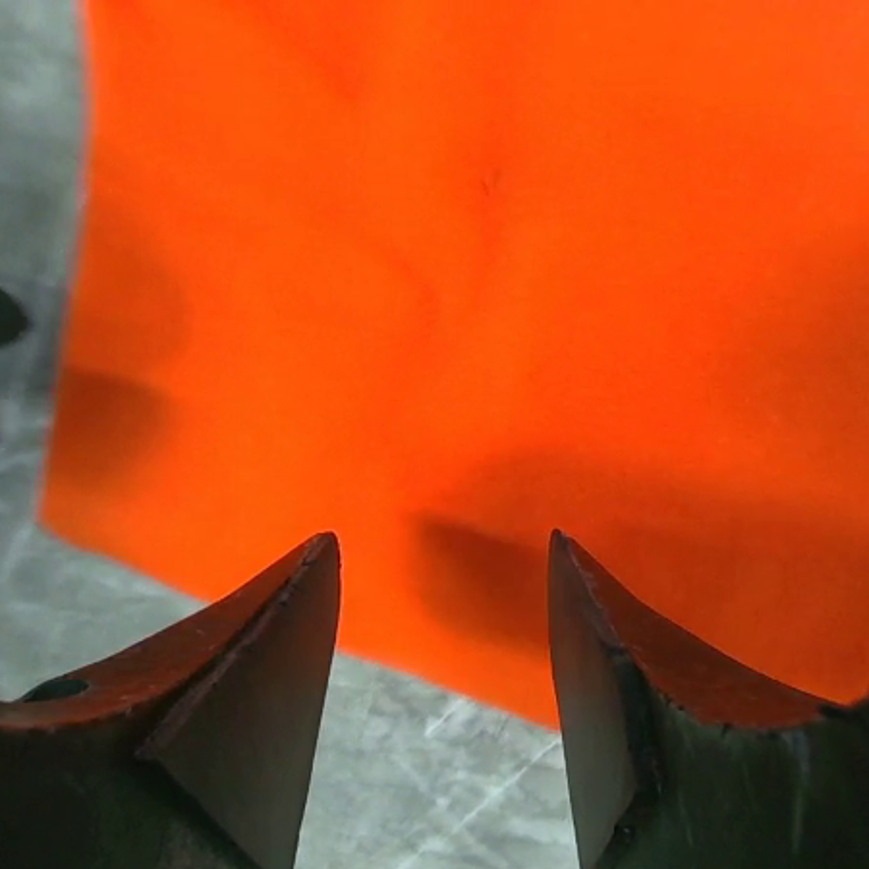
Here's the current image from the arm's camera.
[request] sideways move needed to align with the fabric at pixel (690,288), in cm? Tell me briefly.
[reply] Should be 5.5 cm to the right.
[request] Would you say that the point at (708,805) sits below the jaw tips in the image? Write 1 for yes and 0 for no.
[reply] 1.
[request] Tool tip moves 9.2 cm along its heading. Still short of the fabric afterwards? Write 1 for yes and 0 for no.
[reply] 0
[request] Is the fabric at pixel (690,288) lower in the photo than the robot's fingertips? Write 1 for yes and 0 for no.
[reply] 0.
